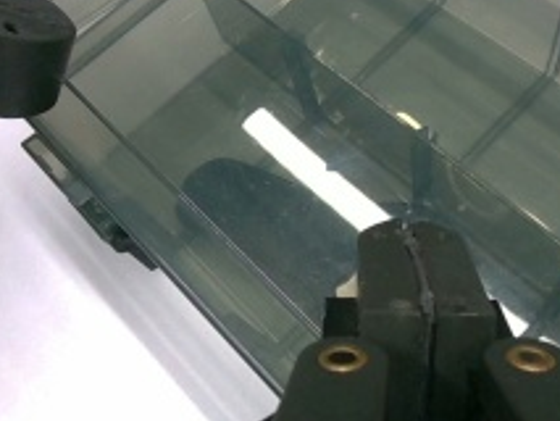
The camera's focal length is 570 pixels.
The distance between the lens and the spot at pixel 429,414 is eight centimetres.
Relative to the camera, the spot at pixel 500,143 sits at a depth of seventeen centimetres.
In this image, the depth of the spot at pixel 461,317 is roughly eight centimetres.
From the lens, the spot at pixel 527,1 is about seventeen centimetres away.
